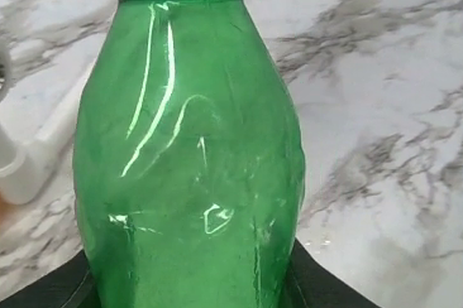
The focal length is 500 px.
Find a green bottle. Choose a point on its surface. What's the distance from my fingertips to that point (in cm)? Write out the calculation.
Where the fingertips would meet: pixel (200, 233), depth ≈ 14.9 cm
Green bottle: pixel (189, 160), depth ≈ 9.3 cm
Ahead = object depth − fingertip depth = 9.3 − 14.9 = -5.6 cm
Right of the fingertips ≈ 0.0 cm
Down from the fingertips ≈ -2.1 cm
Total distance = √(ahead² + right² + down²) = √((-5.6)² + 0.0² + (-2.1)²) = 6.0 cm
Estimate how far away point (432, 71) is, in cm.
45.4
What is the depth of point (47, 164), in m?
0.39
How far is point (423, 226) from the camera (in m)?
0.36
